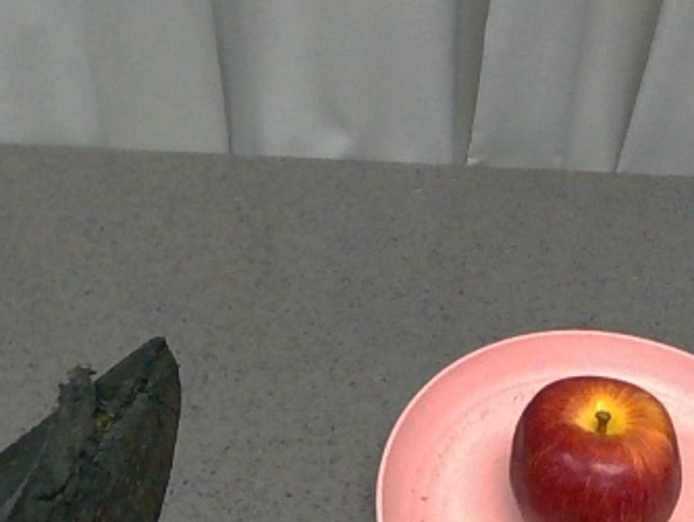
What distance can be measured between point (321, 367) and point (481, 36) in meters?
0.296

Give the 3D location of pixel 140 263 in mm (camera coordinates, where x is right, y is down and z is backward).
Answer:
(-140, 1, -588)

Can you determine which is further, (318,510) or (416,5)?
(416,5)

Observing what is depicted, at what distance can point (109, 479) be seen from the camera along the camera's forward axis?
84 millimetres

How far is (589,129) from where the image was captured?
665mm

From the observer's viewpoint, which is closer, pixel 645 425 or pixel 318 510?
pixel 645 425

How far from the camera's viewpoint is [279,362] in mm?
506

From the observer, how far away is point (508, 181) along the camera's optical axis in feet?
2.189

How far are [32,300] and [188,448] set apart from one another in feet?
0.570

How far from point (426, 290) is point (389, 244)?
0.058m

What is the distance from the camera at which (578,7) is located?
597 millimetres

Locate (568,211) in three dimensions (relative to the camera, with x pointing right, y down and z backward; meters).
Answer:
(0.173, -0.039, -0.633)

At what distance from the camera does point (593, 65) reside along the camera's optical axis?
63.0cm

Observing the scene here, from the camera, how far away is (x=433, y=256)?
588 mm

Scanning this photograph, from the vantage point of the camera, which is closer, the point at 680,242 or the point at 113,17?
the point at 680,242

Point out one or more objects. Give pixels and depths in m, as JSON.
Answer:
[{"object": "apple", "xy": [593, 468], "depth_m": 0.344}]

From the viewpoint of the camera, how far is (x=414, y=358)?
505mm

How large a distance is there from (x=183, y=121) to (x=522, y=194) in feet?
0.936
